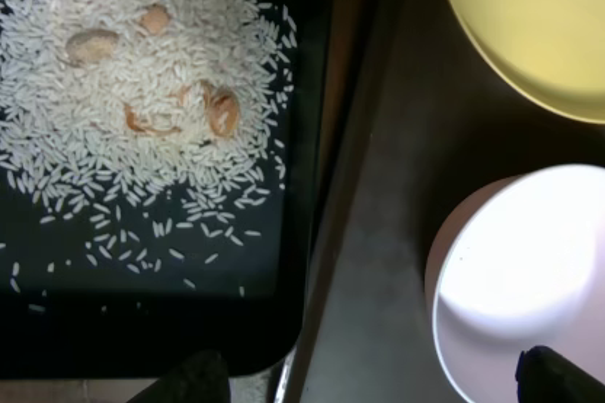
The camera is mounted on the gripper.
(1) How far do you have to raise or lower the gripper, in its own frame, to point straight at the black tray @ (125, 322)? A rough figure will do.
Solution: 7 cm down
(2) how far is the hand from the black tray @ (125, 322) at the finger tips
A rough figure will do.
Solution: 16 cm
